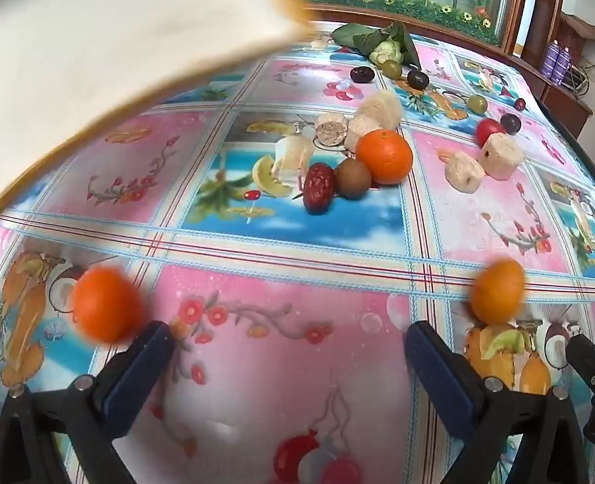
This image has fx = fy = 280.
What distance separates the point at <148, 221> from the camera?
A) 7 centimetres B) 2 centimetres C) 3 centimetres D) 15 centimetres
D) 15 centimetres

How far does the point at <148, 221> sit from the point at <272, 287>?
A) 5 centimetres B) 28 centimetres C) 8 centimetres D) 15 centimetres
C) 8 centimetres

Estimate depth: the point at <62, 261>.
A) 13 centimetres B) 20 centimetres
A) 13 centimetres

